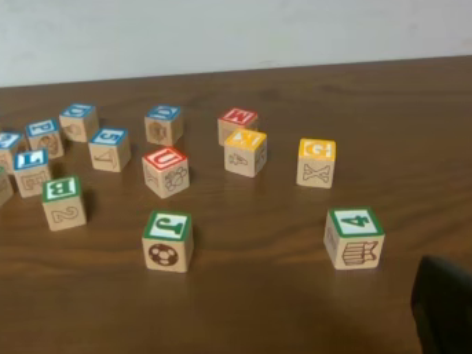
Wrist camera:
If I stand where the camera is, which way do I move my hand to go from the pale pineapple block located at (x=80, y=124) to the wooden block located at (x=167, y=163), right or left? right
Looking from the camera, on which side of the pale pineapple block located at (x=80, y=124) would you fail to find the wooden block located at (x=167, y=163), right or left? left
